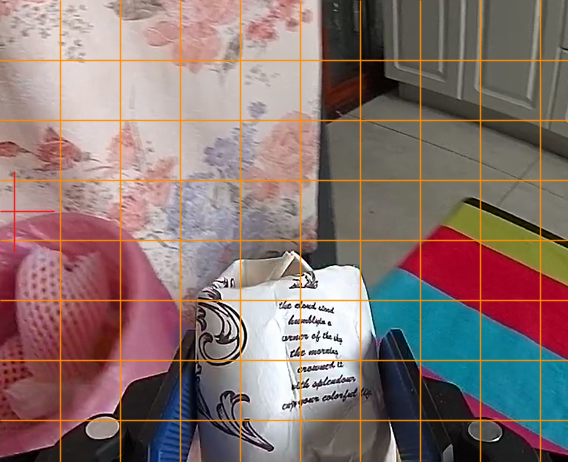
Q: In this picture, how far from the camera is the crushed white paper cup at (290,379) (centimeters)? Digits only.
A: 9.8
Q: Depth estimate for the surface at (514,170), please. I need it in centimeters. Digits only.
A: 145.1
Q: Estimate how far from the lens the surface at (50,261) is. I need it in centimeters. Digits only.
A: 34.3
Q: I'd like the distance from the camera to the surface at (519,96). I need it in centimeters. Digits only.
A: 146.0
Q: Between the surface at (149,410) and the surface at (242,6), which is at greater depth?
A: surface at (242,6)
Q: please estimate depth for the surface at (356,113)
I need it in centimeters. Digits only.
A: 190.1
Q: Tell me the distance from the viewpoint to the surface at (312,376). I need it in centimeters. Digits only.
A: 10.0
